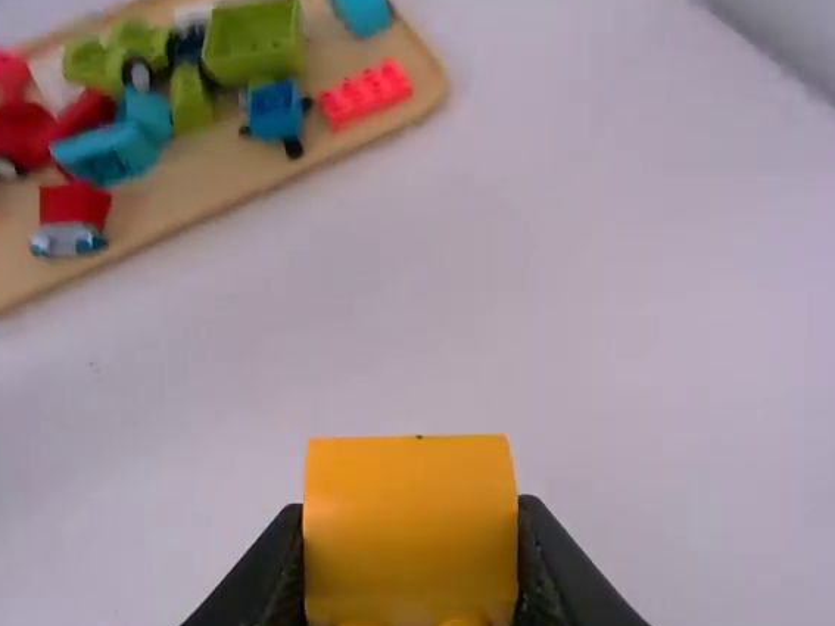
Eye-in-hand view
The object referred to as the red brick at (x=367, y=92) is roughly 66 mm long.
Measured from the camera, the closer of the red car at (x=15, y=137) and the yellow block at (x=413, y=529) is the yellow block.
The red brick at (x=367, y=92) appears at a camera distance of 407 mm.
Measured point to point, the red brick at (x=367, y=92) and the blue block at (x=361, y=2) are 84 mm apart.
